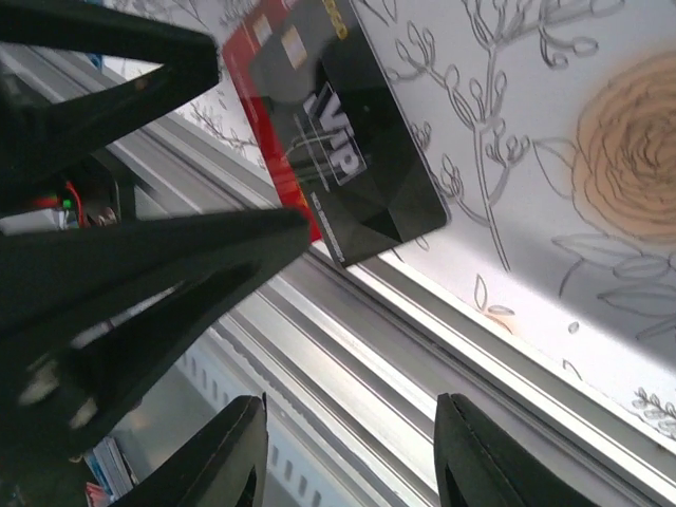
Depth estimate for the point at column 398, row 350, please. Answer in centimeters.

16.2 cm

Depth-wise, the point at column 217, row 75 or the point at column 8, row 278: which comes first?

The point at column 8, row 278

What depth does the camera see the point at column 89, row 240 at (centimeters)?

7.9 cm

Give me the depth of the point at column 323, row 206. Answer in centimeters.

16.6 cm

In terms of distance to the camera, which is greater: the point at column 285, row 470 or the point at column 436, row 222?

The point at column 285, row 470

